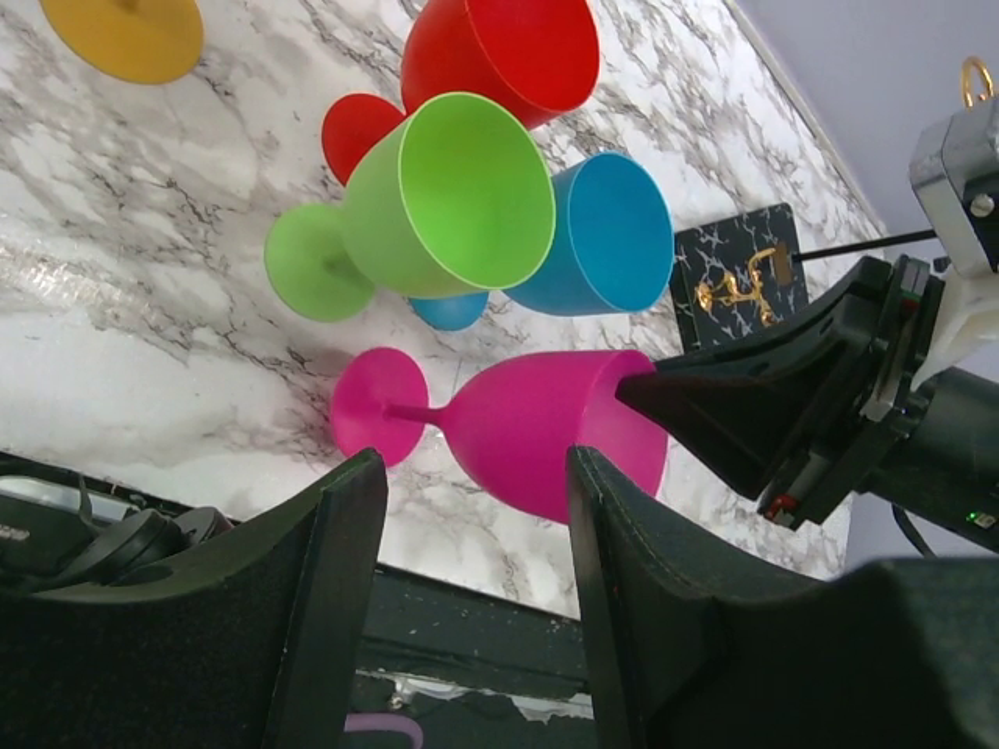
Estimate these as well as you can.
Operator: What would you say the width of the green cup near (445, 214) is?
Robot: 7.1 cm
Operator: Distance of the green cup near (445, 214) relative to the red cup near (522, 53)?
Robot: 9.6 cm
